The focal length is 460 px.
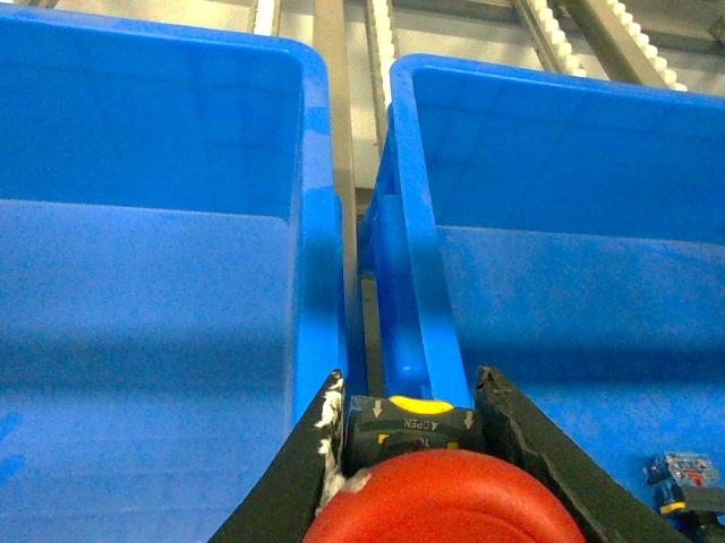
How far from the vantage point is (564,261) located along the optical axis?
1.439 ft

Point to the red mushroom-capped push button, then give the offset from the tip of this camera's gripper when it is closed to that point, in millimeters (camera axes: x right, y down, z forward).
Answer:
(444, 500), offset (0, 6, -40)

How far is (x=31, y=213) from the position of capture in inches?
14.17

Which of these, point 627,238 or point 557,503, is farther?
point 627,238

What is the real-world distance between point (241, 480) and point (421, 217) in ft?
0.658

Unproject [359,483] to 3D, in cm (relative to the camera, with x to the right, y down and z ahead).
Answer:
(-0.2, 2.7, 6.4)

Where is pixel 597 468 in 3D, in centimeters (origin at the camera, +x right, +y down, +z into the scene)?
(3.4, 2.8, 7.0)

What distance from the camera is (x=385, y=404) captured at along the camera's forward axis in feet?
0.288

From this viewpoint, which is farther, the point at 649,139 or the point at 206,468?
the point at 649,139

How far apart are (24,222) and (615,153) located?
46.7 centimetres

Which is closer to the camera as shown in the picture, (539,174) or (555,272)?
(539,174)

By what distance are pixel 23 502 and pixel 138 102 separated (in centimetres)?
25.0

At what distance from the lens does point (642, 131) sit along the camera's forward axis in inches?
13.63

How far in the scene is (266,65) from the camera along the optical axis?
278 mm

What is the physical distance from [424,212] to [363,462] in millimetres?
161

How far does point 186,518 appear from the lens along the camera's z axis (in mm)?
275

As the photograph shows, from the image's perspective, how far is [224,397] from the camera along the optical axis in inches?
12.41

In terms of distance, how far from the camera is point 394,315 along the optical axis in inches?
8.34
